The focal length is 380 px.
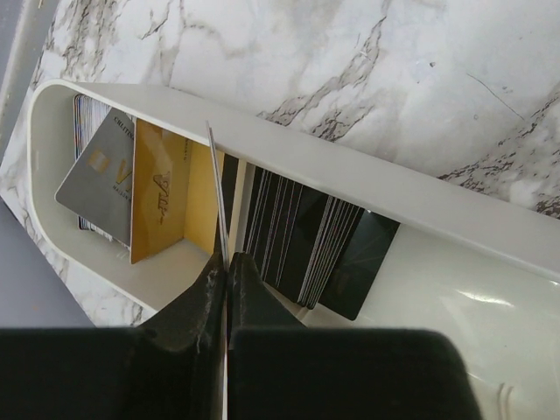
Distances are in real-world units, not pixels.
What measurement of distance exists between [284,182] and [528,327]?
141mm

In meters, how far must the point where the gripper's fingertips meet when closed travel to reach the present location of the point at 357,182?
0.058

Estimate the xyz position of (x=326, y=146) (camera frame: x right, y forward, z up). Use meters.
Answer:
(0.024, 0.197, 0.032)

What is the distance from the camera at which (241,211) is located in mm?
222

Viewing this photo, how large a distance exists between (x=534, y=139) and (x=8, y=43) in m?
0.397

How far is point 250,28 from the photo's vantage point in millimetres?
215

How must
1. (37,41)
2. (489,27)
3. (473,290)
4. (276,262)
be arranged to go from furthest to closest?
(37,41)
(276,262)
(473,290)
(489,27)

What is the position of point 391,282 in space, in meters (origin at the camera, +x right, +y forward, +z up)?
(0.061, 0.214, -0.040)

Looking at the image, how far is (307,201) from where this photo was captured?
20.4 centimetres

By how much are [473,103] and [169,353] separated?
0.602 ft

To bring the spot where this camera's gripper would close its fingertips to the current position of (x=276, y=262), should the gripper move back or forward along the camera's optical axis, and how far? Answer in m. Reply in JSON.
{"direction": "forward", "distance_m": 0.075}

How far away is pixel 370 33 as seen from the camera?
0.190m

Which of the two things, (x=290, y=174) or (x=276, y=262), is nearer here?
(x=290, y=174)

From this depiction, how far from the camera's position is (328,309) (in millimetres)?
232

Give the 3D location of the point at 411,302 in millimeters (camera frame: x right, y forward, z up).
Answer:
(72, 212, -51)

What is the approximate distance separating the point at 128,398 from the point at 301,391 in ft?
0.047

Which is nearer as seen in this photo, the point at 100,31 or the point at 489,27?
the point at 489,27

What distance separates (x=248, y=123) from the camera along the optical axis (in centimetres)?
20.1

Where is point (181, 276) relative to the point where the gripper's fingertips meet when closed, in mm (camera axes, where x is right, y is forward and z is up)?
(-40, 73, -19)

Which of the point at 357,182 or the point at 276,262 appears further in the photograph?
the point at 276,262

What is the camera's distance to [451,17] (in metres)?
0.175

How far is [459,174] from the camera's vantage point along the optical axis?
0.624ft

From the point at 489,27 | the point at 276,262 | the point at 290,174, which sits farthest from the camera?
the point at 276,262

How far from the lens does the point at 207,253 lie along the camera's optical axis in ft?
0.825

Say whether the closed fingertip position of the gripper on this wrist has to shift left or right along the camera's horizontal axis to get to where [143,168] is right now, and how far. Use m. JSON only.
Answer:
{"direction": "left", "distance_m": 0.056}

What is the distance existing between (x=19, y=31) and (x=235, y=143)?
28.6cm

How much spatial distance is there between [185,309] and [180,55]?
200 mm
